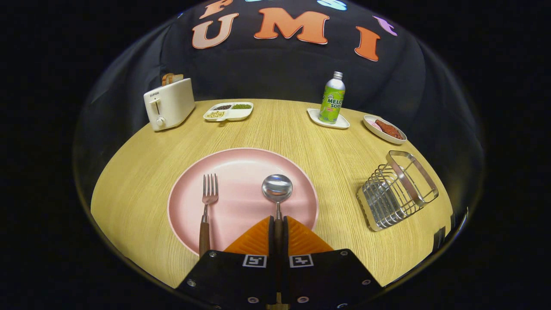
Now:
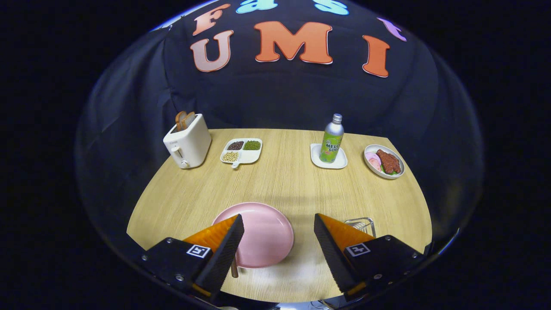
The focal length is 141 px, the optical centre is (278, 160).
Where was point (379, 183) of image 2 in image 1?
[386, 146]
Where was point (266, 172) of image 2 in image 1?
[259, 128]
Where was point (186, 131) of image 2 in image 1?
[171, 85]
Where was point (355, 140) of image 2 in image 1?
[350, 113]
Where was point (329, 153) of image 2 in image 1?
[331, 110]
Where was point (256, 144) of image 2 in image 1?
[246, 106]
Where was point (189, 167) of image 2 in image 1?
[164, 127]
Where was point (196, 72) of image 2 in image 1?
[191, 50]
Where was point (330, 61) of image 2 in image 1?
[325, 42]
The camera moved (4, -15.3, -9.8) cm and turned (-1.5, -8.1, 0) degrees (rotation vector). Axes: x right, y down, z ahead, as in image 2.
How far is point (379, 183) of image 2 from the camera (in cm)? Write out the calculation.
Same point in image 1: (386, 146)
Lens distortion: too large to triangulate
Estimated depth ≈ 39.6 cm
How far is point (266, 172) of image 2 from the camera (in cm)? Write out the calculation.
Same point in image 1: (259, 128)
Lens distortion: too large to triangulate
Estimated depth ≈ 45.8 cm
